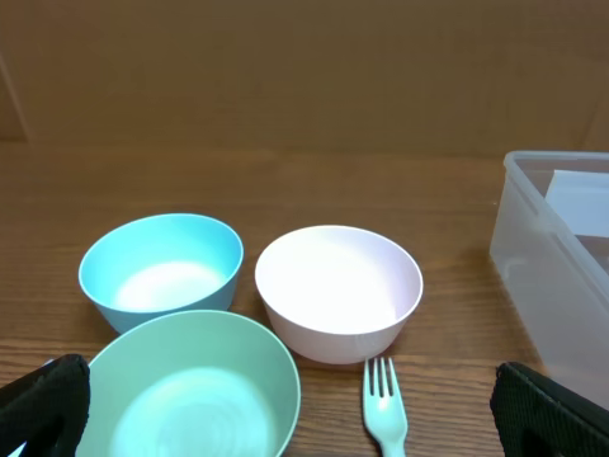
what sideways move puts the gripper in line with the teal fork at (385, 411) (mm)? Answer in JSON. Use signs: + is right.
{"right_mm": 55}
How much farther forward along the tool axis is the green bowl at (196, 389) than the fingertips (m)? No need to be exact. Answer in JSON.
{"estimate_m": 0.12}
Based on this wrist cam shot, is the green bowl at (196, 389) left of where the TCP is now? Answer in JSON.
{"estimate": true}
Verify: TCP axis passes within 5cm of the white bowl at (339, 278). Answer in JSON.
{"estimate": false}
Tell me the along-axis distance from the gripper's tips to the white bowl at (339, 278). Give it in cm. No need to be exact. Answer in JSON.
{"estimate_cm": 22}
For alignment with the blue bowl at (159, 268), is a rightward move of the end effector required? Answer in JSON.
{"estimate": false}
